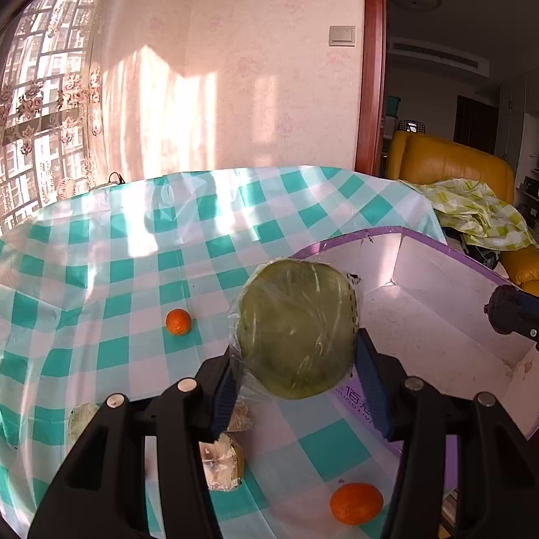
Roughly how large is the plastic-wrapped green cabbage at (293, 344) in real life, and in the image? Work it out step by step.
Physical span ≈ 5.8 cm
Edge pixels: (287, 398), (304, 261)
Span in pixels = √((304 − 287)² + (398 − 261)²) = 138 px
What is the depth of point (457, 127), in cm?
344.7
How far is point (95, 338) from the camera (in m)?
0.293
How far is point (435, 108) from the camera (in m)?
3.363
